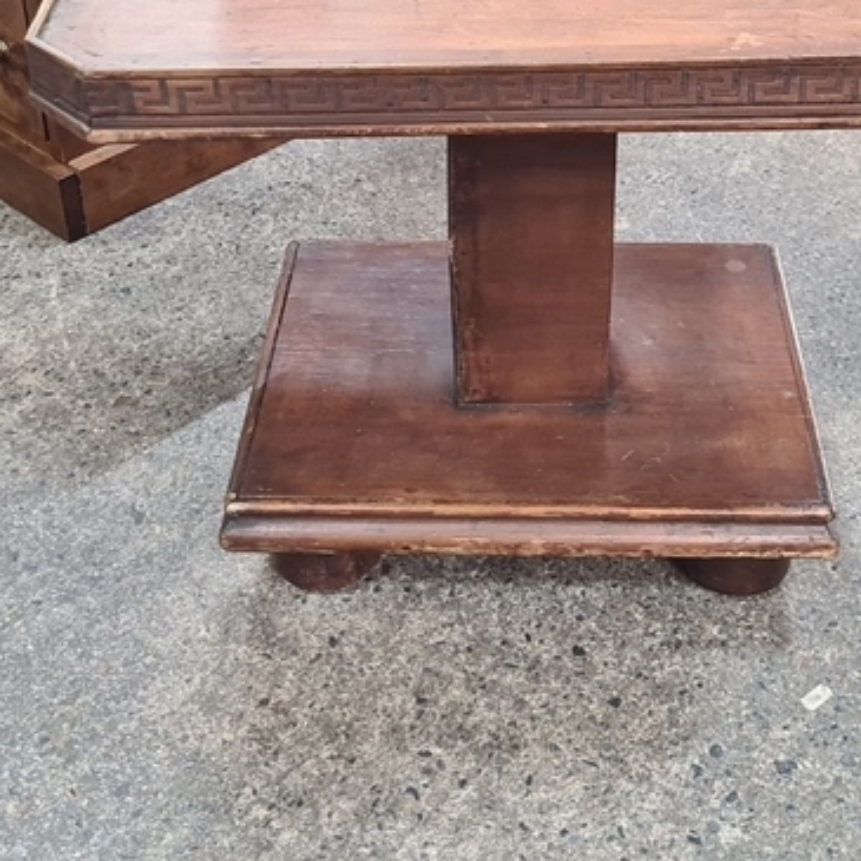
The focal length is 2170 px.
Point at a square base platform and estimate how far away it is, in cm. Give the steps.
Pixel: (529, 461)
Opposite edges: (246, 418), (812, 423)
Apparent size = √((812 - 246)² + (423 - 418)²) = 566 px
True size ≈ 41.4 cm
Distance from the camera = focal length · true size / apparent size = 2170 · 41.4 / 566 = 158.7 cm
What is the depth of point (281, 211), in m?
2.011
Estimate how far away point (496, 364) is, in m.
1.588
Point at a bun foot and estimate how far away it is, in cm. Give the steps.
Pixel: (734, 574)
Opposite edges: (675, 564), (786, 574)
Apparent size = √((786 - 675)² + (574 - 564)²) = 111 px
True size ≈ 8.0 cm
Distance from the camera = focal length · true size / apparent size = 2170 · 8.0 / 111 = 156.4 cm
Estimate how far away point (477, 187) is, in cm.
150.5
